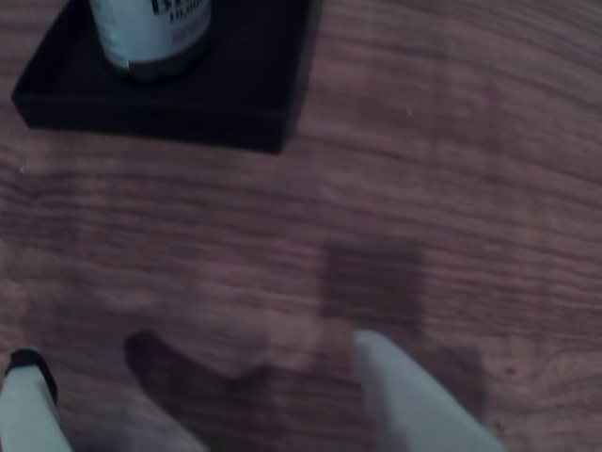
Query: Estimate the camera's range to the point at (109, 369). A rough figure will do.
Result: I'd say 180 mm.
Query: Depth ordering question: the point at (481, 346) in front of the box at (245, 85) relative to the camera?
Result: Yes
